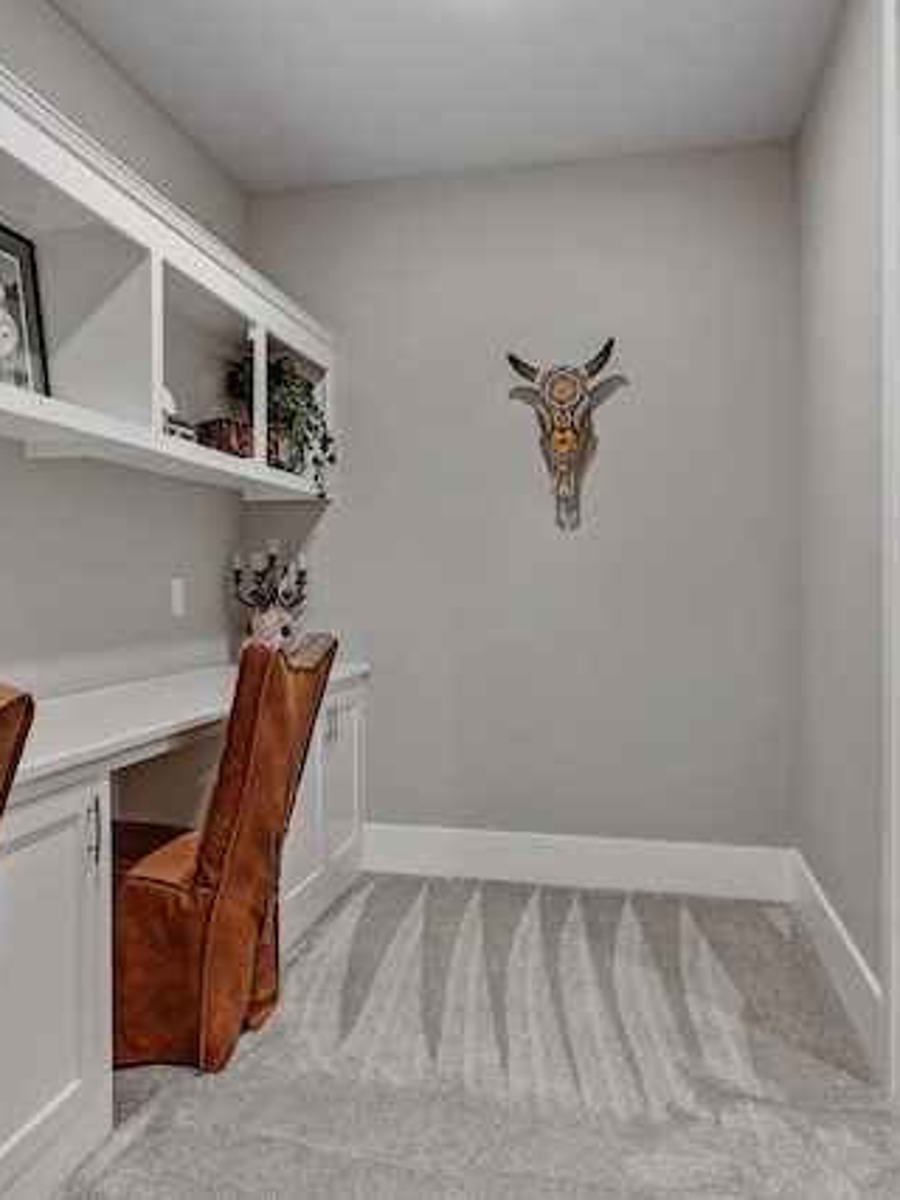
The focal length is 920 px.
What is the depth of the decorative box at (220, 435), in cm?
284.3
